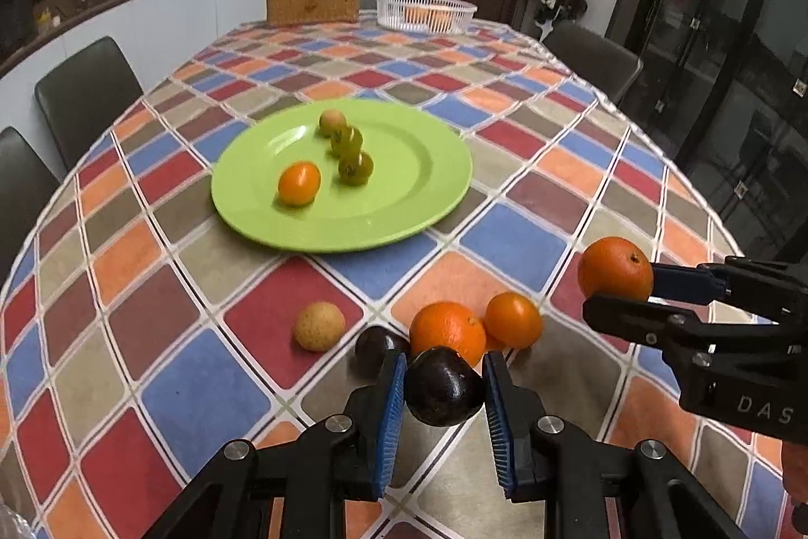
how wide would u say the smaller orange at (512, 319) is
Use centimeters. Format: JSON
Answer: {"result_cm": 3.4}
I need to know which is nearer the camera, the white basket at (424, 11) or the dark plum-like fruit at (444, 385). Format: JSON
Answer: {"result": "dark plum-like fruit"}
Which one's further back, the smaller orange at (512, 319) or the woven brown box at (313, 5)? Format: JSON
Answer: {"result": "woven brown box"}
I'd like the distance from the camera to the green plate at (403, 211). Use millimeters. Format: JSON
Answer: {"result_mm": 237}
